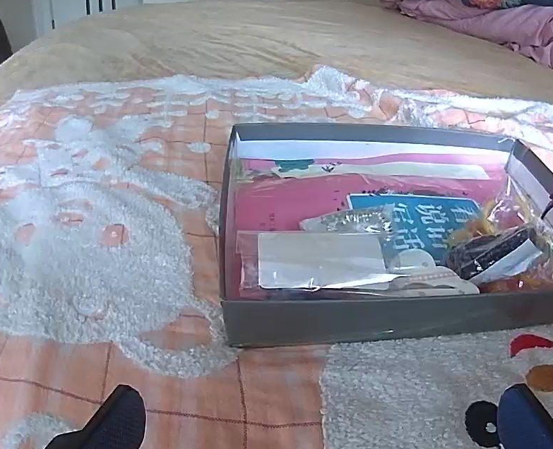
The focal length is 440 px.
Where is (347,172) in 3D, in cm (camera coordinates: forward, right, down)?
(40.4, 6.6, -4.9)

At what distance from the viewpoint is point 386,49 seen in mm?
926

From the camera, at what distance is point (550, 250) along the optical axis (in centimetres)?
26.1

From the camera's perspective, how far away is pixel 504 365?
0.234m

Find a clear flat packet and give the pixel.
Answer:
(319, 260)

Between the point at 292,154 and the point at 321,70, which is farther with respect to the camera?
the point at 321,70

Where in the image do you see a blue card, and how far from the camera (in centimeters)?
(425, 224), 34.2 centimeters

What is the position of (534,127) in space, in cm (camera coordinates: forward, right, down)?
(52.4, 35.7, -14.7)

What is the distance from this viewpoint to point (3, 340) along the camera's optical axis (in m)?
0.232

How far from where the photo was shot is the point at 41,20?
2823mm

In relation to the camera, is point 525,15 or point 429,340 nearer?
point 429,340

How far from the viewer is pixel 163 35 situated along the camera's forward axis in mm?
963

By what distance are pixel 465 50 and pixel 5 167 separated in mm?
1109

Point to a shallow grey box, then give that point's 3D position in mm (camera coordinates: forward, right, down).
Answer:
(412,320), at (242, 79, 56)

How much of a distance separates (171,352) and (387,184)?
24.8cm

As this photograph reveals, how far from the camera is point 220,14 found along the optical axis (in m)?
1.234

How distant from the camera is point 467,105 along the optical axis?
623 mm

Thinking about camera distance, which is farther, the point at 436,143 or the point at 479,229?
the point at 436,143

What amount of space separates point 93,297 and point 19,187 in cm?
19.8

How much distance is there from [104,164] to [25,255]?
0.138m
